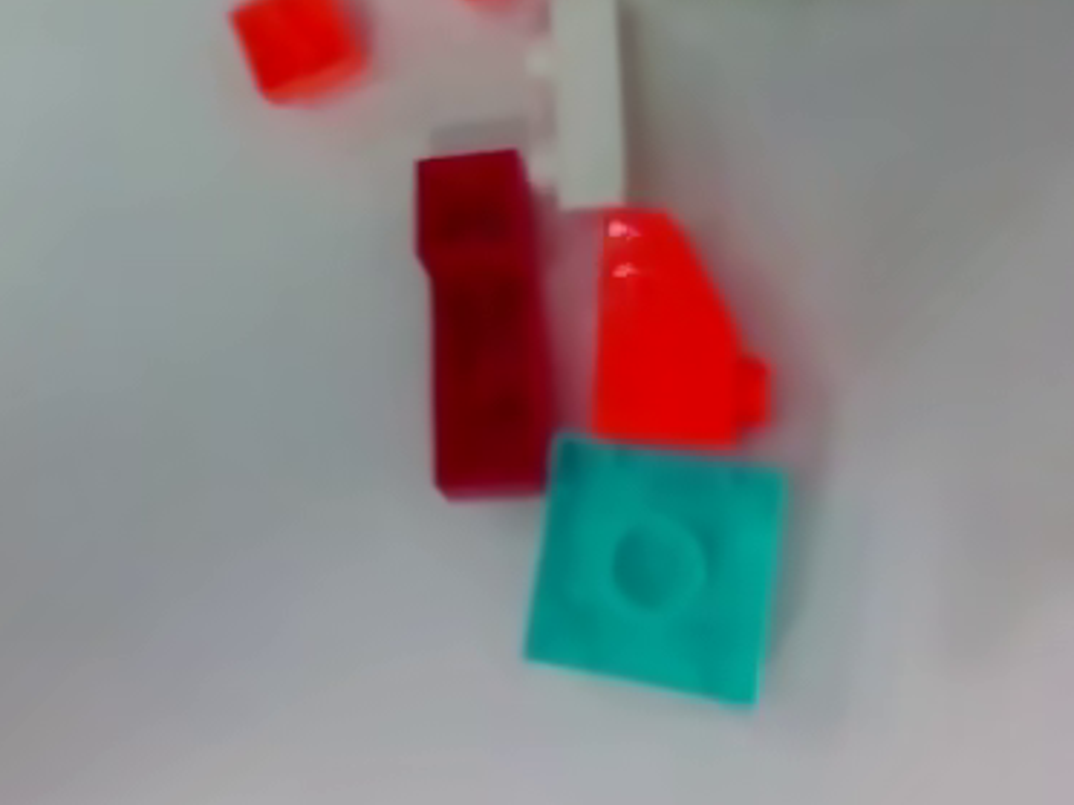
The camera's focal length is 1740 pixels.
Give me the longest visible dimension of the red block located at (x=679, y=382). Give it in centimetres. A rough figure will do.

roughly 3 cm

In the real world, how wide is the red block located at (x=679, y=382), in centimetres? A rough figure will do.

roughly 2 cm

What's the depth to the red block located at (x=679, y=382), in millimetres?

roughly 237 mm

